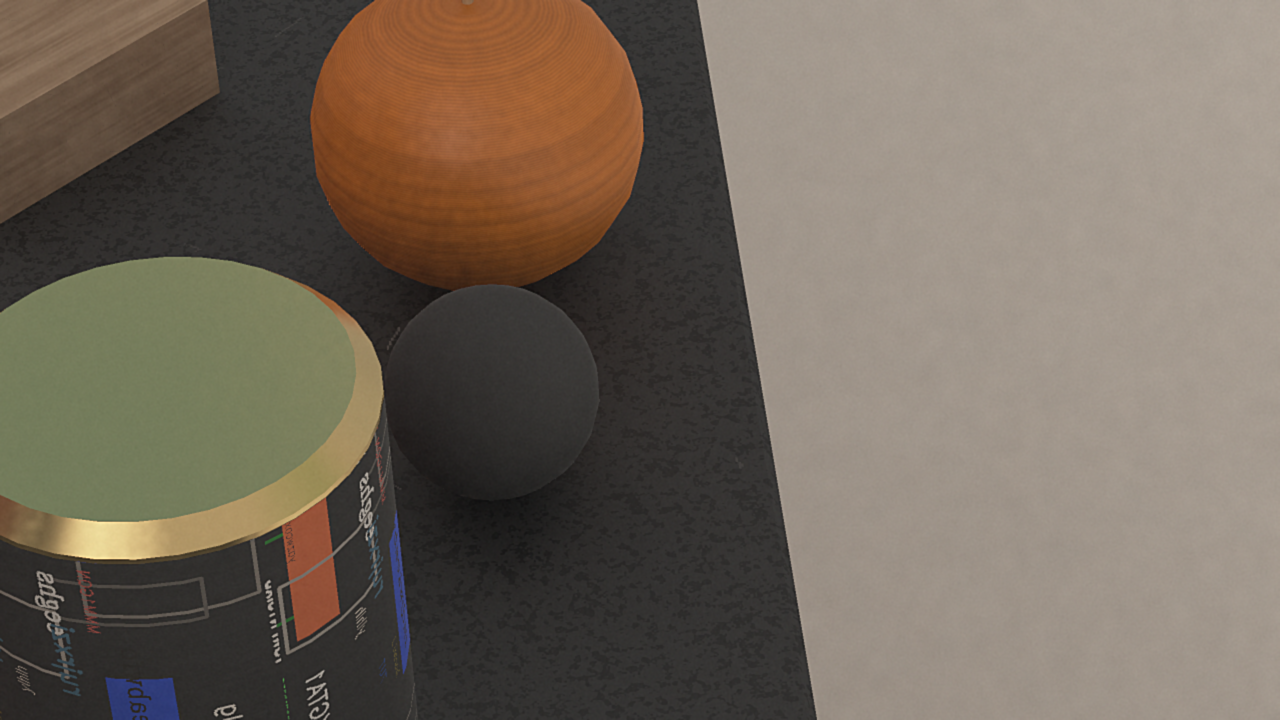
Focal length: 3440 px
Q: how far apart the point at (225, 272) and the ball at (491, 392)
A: 101 mm or so.
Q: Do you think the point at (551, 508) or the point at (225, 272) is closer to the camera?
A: Should be the point at (225, 272).
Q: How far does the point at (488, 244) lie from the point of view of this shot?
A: It's 710 mm away.
